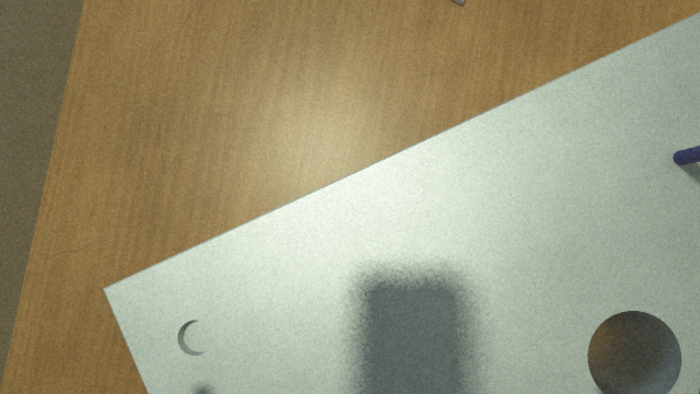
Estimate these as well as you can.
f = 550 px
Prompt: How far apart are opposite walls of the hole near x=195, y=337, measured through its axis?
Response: Approx. 1.0 centimetres

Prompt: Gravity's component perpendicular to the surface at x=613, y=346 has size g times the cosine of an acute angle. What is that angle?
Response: Approx. 90°

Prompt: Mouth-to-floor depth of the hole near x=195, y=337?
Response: Approx. 0.5 centimetres

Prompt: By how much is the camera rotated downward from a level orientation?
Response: Approx. 86°

